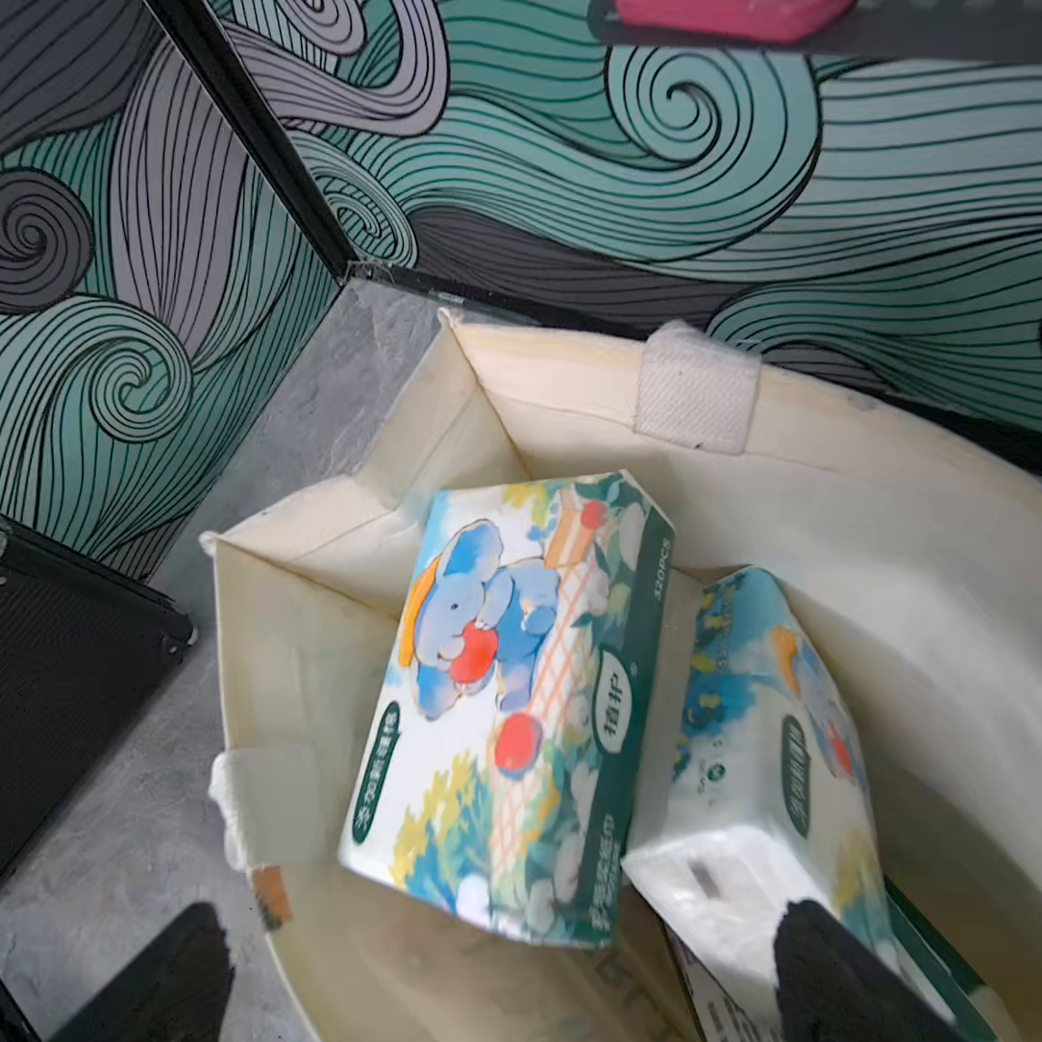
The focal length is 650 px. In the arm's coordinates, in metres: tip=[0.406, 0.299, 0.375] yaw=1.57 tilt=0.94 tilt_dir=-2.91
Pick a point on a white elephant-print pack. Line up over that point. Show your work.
White elephant-print pack: pixel (516, 688)
Spot straight below the gripper: (600, 922)
Gap right in the image ≈ -0.019 m
Gap up in the image ≈ 0.061 m
Image right, in the arm's axes = (cos(yaw), sin(yaw)) = (cos(1.57), sin(1.57)) = (0.001, 1.000)
Image up, in the arm's axes = (-sin(yaw), cos(yaw)) = (-1.000, 0.001)
Move = gap right × image right + gap up × image up = -0.019 × (0.001, 1.000) + 0.061 × (-1.000, 0.001) = (-0.061, -0.019) m
Goal = tip + move = (0.406, 0.299) + (-0.061, -0.019) = (0.345, 0.280) m
Length of the move = √((-0.061)² + (-0.019)²) = 0.064 m
Already lined up (within 0.02 m)? 0.064 ≥ 0.02, so no
